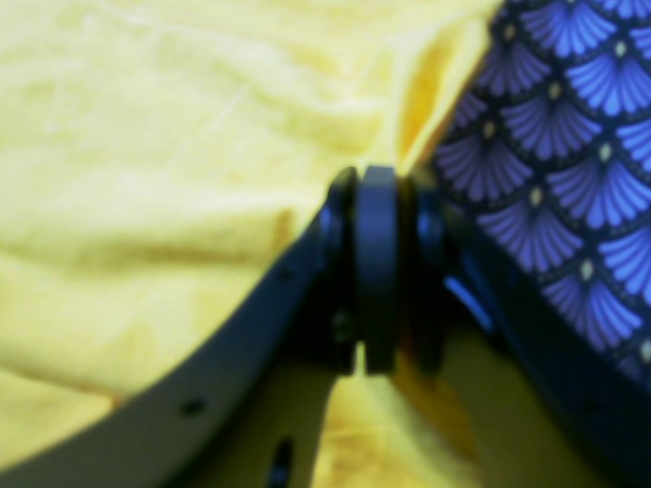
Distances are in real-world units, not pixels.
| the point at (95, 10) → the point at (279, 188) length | 0.110 metres |
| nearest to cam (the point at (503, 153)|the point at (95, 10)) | the point at (503, 153) |
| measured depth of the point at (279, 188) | 0.171 metres |
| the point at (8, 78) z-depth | 0.204 metres |
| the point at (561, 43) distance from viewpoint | 0.164 metres |
